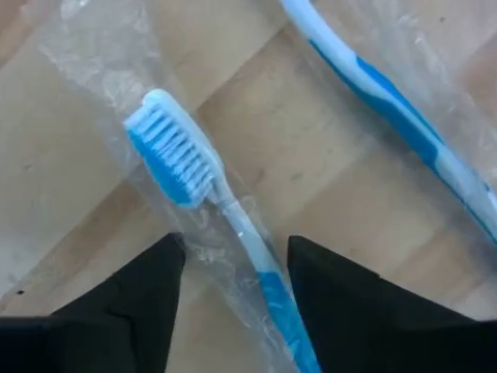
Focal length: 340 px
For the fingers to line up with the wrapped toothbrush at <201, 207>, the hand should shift 0.4 inches to the left.
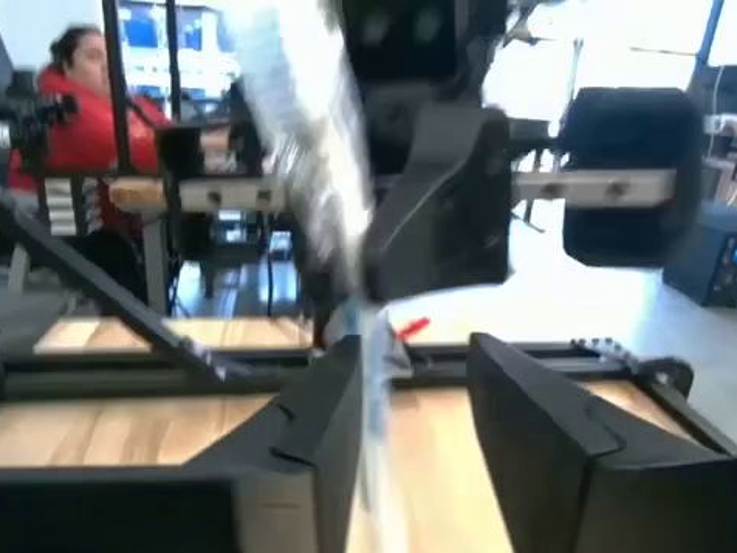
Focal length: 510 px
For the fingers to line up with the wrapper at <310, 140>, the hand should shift 0.9 inches to the left.
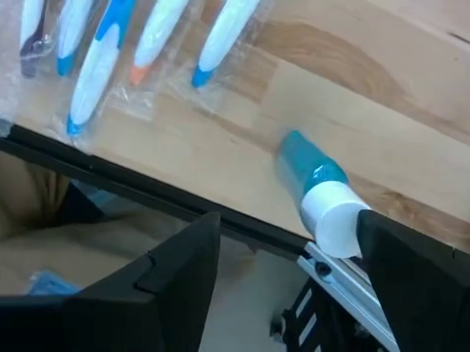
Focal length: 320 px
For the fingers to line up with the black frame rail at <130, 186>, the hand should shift 3.9 inches to the left.
